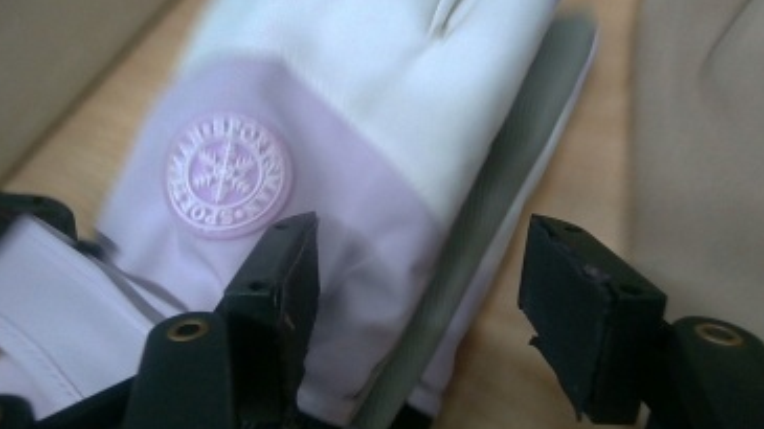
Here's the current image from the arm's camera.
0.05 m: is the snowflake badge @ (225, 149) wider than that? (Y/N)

N

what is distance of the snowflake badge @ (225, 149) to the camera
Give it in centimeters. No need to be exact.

Looks like 12 cm.

